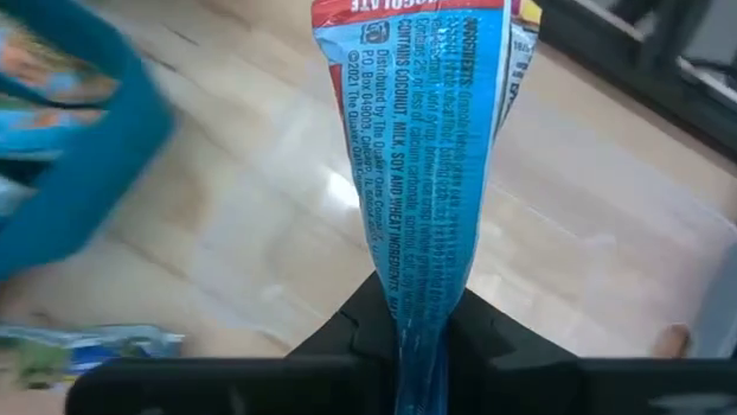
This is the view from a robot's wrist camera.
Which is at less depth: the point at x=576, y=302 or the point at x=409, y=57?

Looks like the point at x=409, y=57.

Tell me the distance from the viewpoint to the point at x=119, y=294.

The depth is 213 millimeters.

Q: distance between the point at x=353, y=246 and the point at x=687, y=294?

Roughly 210 millimeters in a straight line.

